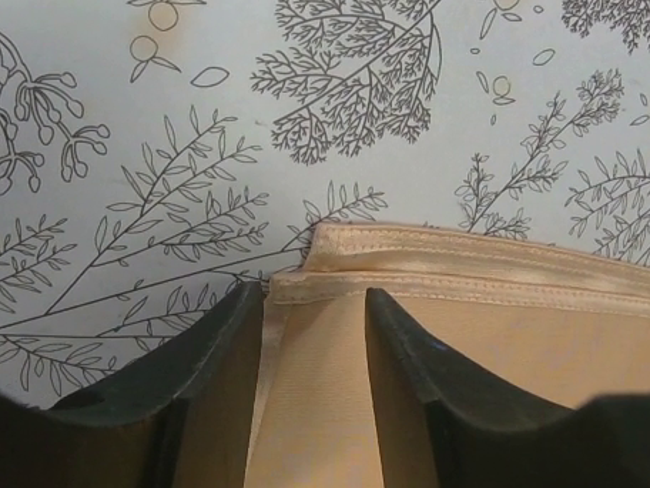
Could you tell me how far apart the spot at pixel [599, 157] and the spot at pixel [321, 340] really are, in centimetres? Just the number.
11
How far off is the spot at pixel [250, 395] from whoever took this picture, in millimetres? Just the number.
134
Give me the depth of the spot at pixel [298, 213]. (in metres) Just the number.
0.15
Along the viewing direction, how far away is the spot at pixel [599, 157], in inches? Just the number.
7
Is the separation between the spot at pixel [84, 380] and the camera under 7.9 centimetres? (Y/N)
N
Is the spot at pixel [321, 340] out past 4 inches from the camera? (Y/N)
Y
